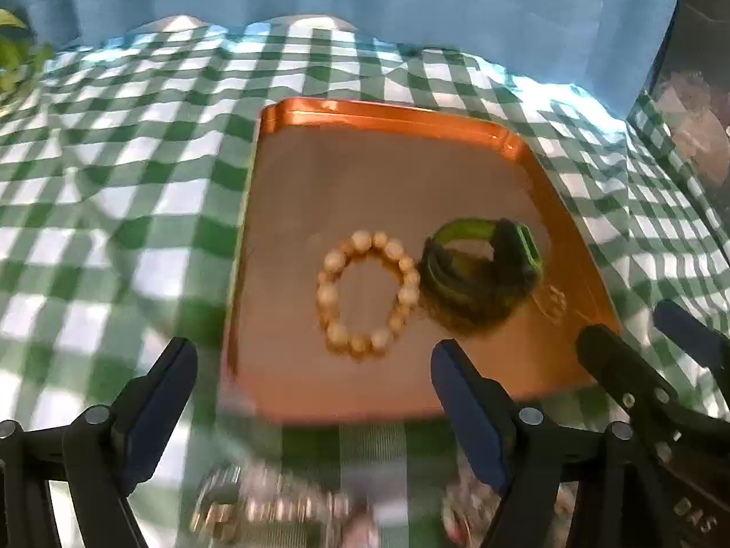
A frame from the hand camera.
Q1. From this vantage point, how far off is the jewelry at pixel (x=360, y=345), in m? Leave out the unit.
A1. 0.177

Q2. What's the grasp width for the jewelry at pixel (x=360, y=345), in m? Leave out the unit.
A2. 0.055

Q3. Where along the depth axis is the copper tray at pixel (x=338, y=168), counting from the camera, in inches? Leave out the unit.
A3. 10.4

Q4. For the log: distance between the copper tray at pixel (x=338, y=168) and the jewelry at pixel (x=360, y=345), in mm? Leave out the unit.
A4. 140

